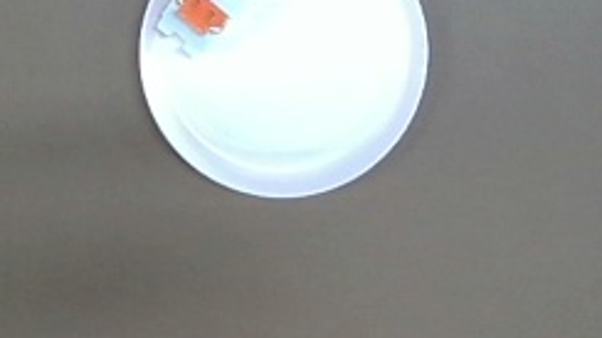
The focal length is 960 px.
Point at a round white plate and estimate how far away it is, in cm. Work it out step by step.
Pixel: (304, 92)
Edge pixels: (141, 53), (428, 53)
Apparent size = 428 - 141 = 287 px
Real size ≈ 18.4 cm
Depth = focal length × real size / apparent size = 960 × 18.4 / 287 = 61.5 cm
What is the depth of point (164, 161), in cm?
63.9
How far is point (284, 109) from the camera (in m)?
0.628
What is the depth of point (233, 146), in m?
0.633
